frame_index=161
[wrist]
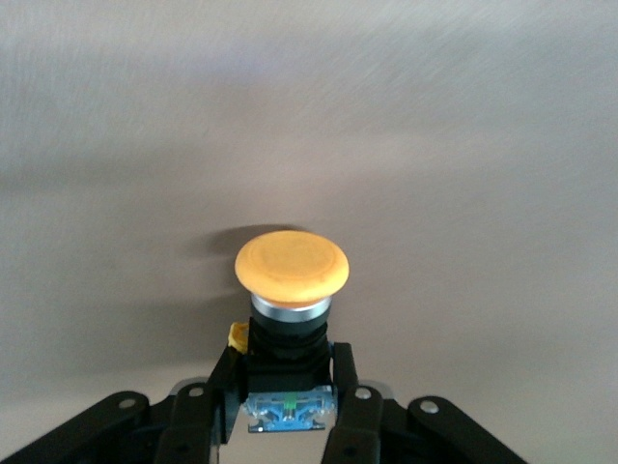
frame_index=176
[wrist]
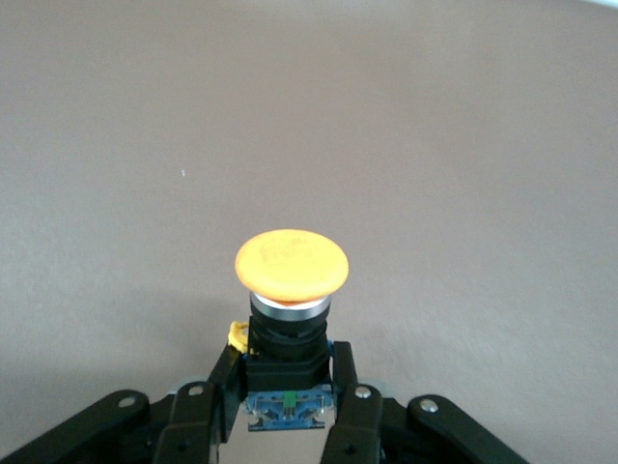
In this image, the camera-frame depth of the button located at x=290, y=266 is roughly 123 mm.
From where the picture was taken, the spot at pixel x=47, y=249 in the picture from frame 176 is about 257 mm away.
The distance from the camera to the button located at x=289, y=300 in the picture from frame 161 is 119 mm.
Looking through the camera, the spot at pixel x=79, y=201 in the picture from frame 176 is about 270 mm away.
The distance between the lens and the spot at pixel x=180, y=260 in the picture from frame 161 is 144 mm.
